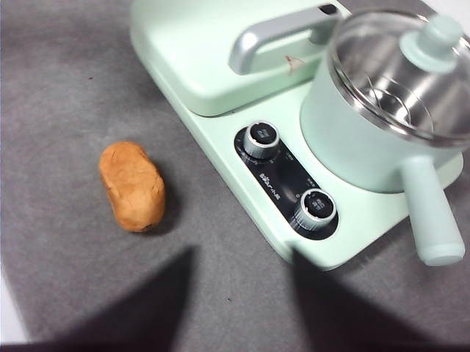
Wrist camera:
Q: Give me the range from the camera to the potato seen at (133, 185).
A: ~30.1 cm
Q: Give me the range from the camera to the steamer seen at (360, 138).
A: ~28.4 cm
Q: Report the longest visible dimension of the potato seen at (133, 185).
A: ~9.1 cm
Q: How far is it from the potato seen at (133, 185) over to the steamer seen at (360, 138)?
A: ~20.5 cm
